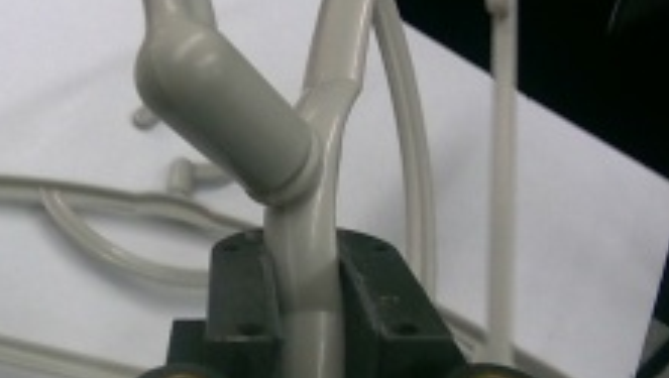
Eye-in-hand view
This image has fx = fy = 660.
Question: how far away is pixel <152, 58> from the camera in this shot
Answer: The distance from the camera to pixel <152, 58> is 3.1 inches.

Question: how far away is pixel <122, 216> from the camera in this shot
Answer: The distance from the camera to pixel <122, 216> is 11.8 inches.

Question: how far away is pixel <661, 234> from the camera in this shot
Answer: The distance from the camera to pixel <661, 234> is 18.6 inches.

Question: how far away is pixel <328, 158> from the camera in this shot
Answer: The distance from the camera to pixel <328, 158> is 4.2 inches.

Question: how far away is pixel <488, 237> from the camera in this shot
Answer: The distance from the camera to pixel <488, 237> is 15.4 inches.

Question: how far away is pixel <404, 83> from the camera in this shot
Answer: The distance from the camera to pixel <404, 83> is 10.3 inches.

